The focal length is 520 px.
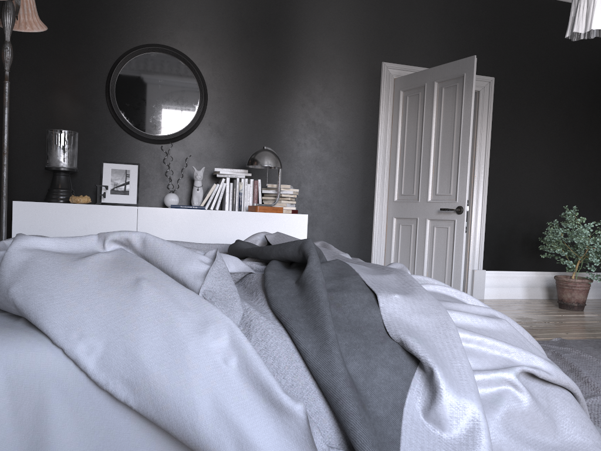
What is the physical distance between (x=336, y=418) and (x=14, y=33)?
4742 millimetres

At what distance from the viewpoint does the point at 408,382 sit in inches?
51.8

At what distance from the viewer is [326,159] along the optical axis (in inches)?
213

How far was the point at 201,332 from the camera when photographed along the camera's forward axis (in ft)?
4.21

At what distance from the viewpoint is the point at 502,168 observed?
19.7 feet

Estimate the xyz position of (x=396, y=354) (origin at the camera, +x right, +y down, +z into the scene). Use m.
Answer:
(0.25, 0.31, 1.35)

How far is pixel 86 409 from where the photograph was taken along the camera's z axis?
1.23 m

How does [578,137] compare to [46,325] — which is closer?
[46,325]

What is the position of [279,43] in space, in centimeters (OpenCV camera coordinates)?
(-21, -192, 521)

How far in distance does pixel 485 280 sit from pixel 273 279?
496 cm

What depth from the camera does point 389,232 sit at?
560 centimetres

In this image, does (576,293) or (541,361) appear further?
(576,293)

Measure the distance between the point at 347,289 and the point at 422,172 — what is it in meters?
3.91

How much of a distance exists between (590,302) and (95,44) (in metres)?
6.04

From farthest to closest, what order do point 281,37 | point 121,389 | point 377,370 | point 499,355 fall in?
1. point 281,37
2. point 499,355
3. point 377,370
4. point 121,389

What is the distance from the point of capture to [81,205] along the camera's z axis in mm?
4170

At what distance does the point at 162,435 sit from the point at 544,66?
6298 mm

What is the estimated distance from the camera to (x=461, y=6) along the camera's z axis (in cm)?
575

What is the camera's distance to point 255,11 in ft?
16.8

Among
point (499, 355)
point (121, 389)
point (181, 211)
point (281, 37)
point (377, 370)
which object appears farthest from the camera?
point (281, 37)

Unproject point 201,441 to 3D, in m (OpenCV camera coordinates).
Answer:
(-0.22, 0.46, 1.17)

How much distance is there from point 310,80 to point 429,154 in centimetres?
143

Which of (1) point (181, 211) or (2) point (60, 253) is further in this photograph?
(1) point (181, 211)
